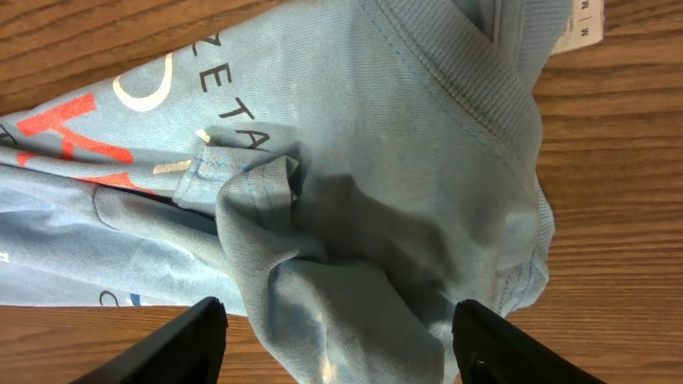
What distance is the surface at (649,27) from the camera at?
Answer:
roughly 4.6 inches
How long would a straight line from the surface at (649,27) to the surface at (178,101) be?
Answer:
roughly 6.9 inches
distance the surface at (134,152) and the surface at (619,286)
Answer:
roughly 9.4 inches
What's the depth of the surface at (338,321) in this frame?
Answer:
roughly 4.8 inches
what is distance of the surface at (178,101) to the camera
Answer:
roughly 5.6 inches
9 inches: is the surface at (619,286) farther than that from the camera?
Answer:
nope
